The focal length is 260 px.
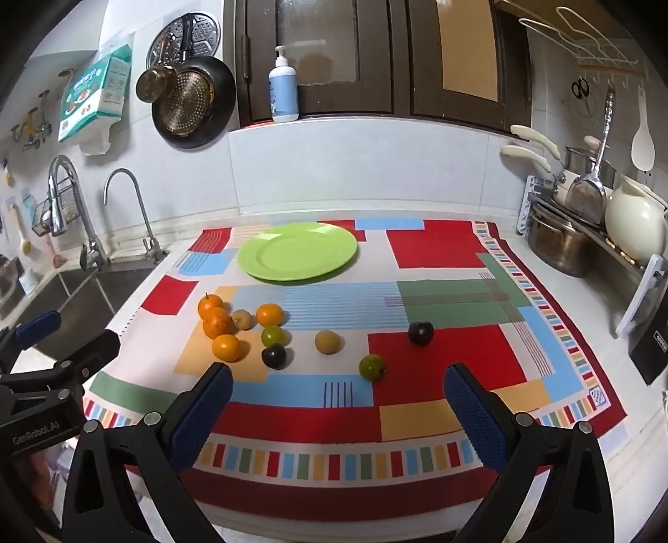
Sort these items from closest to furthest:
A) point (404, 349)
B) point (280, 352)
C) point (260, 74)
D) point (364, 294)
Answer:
point (280, 352), point (404, 349), point (364, 294), point (260, 74)

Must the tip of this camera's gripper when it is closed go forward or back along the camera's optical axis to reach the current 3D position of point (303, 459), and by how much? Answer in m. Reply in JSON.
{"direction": "forward", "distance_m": 0.058}

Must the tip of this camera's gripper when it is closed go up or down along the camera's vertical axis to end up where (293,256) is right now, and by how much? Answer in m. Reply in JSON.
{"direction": "up", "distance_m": 0.093}

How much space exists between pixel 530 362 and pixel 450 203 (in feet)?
1.387

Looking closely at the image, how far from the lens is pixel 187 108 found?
14.69 inches

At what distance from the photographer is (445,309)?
341 millimetres

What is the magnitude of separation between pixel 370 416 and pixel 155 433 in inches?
8.09

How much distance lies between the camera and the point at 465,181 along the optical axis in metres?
0.514

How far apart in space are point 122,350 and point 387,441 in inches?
15.02

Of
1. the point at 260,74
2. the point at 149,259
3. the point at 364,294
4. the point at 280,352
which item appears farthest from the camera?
the point at 149,259

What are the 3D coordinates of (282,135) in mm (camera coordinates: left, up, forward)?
(118, 322, 467)

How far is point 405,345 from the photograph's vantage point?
0.293 m

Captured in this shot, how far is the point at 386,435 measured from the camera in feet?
0.670

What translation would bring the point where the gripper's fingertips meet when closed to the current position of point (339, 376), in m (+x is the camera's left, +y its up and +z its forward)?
(-0.001, -0.058, 0.133)

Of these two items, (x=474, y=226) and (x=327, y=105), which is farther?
(x=474, y=226)

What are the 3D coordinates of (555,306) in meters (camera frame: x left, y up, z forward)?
(-0.375, -0.033, 0.326)

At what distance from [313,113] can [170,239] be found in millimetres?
493

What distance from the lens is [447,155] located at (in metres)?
0.481

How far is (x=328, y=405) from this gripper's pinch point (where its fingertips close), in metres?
0.132

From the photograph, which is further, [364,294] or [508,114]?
[508,114]

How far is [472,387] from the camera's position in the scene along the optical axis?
0.080m

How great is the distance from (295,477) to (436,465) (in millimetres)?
122

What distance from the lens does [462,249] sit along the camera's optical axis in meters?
0.480

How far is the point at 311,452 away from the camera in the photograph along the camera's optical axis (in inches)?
7.61

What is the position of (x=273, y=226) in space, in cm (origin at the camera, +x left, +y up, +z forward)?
(14.8, 14.0, 56.6)

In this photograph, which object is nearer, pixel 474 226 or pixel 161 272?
pixel 161 272

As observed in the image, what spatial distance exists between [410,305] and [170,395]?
33.2 cm
